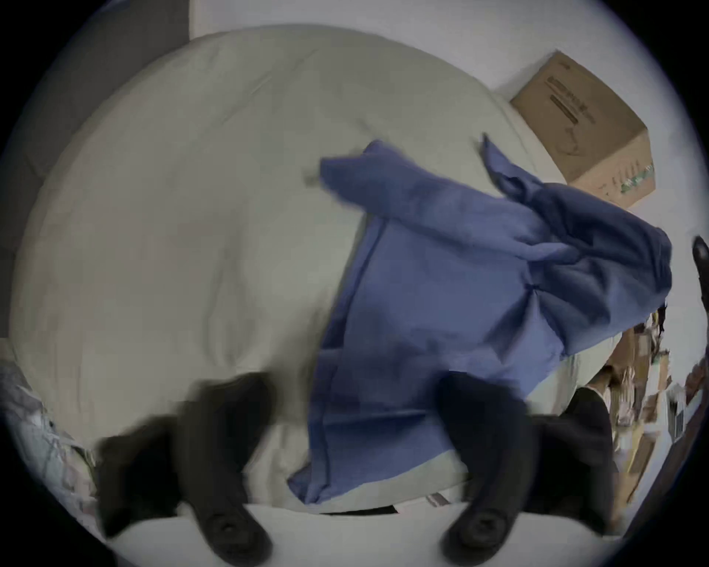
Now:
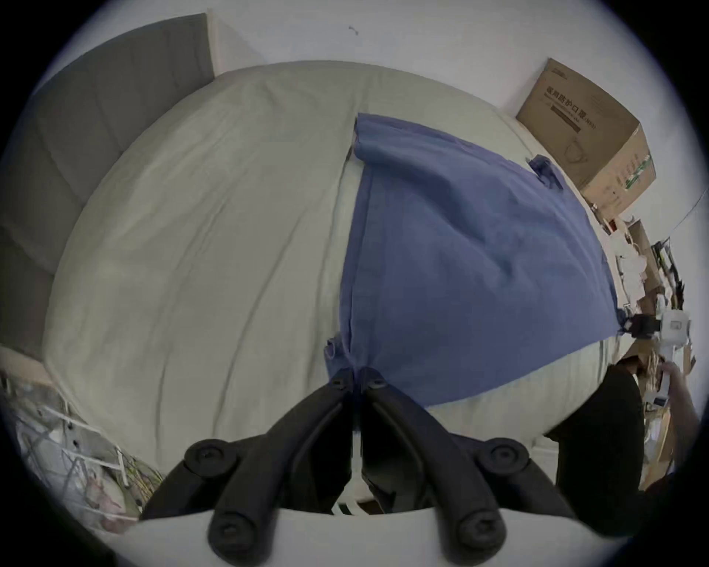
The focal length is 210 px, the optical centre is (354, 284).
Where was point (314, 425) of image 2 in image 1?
on the gripper
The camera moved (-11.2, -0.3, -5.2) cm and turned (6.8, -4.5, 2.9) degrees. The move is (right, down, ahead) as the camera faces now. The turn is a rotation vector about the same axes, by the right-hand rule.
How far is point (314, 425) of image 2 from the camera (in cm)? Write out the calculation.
In image 1: it moves with the camera, so can't triangulate
Estimated depth ≈ 6.2 cm
